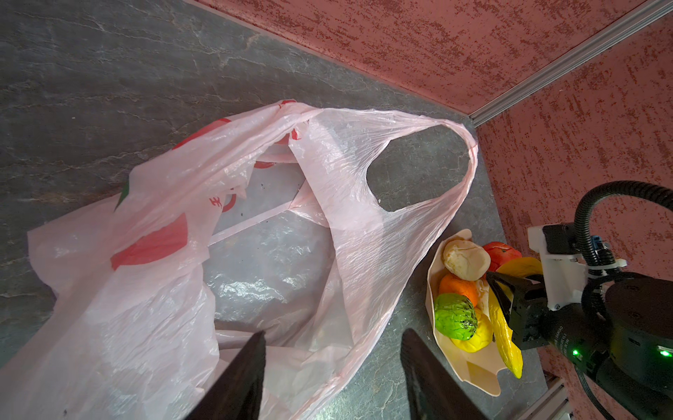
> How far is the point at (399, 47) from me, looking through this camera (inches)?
Roughly 20.2 inches
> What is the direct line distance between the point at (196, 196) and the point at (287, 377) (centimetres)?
Roughly 20.6 centimetres
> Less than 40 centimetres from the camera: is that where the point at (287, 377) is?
Yes
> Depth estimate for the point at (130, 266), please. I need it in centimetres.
Roughly 15.4 centimetres
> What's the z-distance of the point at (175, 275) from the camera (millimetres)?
Roughly 170 millimetres
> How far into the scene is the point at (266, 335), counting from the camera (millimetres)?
Roughly 287 millimetres
